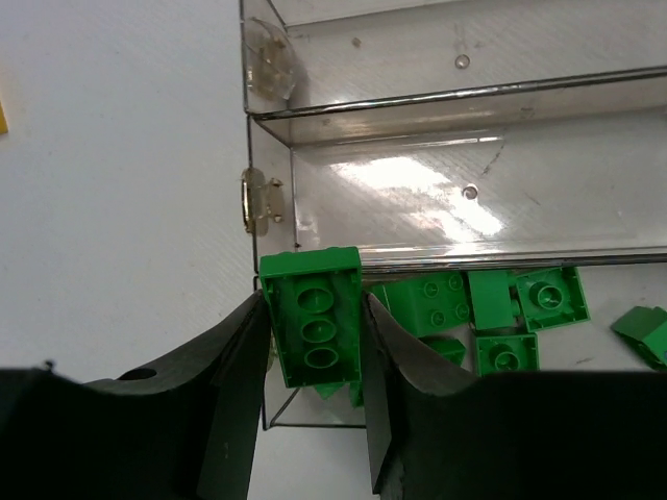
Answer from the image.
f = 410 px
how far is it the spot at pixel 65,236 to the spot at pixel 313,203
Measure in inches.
around 7.6 inches
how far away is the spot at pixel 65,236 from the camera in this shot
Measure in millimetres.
around 302 millimetres
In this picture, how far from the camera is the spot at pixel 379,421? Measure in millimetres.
around 86 millimetres
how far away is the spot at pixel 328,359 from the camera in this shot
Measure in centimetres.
around 15.3 centimetres
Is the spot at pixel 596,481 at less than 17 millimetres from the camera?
nope
